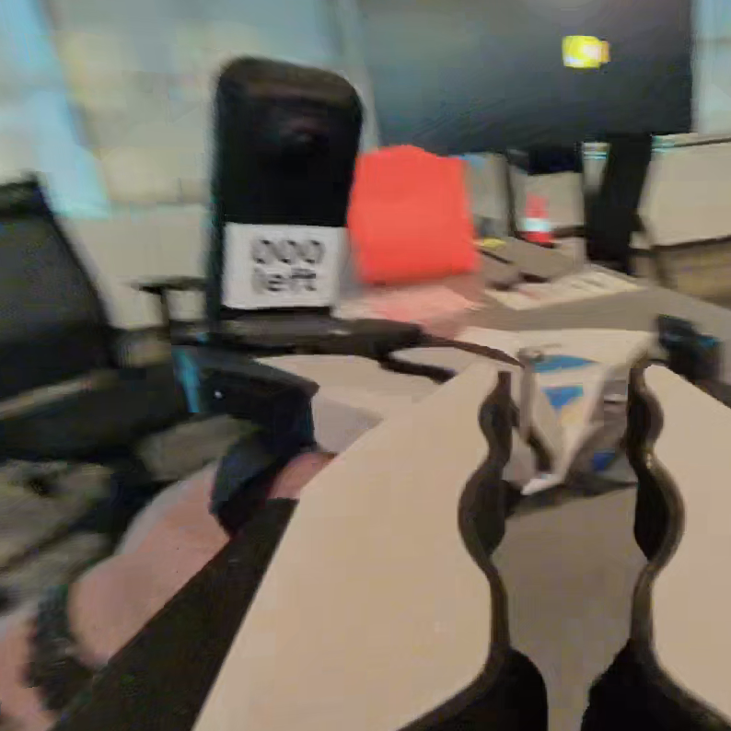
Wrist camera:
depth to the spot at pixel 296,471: 19.5 cm
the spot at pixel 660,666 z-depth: 6.6 cm
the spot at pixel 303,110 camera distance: 25.2 cm
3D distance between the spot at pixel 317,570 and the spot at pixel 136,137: 519.0 cm
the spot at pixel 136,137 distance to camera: 496.1 cm
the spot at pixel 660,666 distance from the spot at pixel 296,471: 13.7 cm
